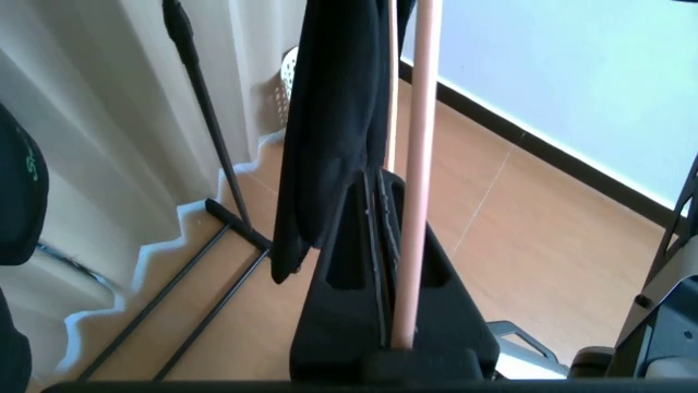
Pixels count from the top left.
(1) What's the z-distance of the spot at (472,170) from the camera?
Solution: 144.2 cm.
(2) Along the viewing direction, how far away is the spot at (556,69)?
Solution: 122.3 cm.
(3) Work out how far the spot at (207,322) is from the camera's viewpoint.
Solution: 107.6 cm.
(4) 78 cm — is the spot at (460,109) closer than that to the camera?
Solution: Nope.
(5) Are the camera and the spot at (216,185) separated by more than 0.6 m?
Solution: Yep.
